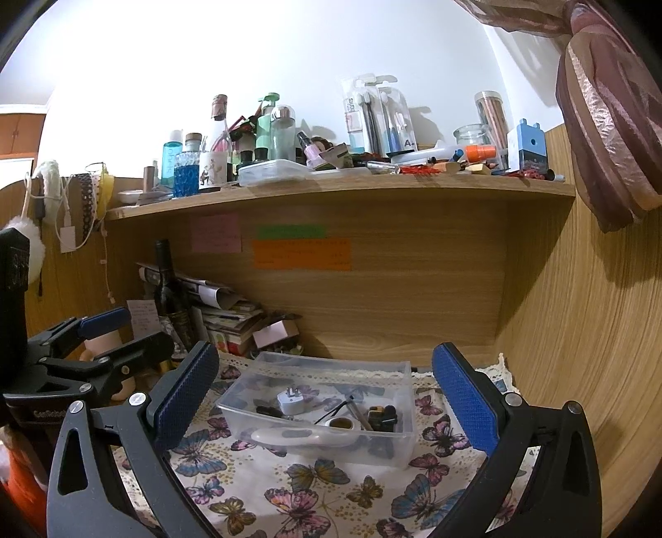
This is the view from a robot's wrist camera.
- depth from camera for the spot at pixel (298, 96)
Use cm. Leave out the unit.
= 45.5
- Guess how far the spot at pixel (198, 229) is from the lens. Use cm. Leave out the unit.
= 55.7
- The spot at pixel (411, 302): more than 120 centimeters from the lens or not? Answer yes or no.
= No
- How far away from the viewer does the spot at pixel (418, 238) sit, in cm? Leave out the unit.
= 45.1
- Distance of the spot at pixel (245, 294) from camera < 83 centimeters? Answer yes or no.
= Yes
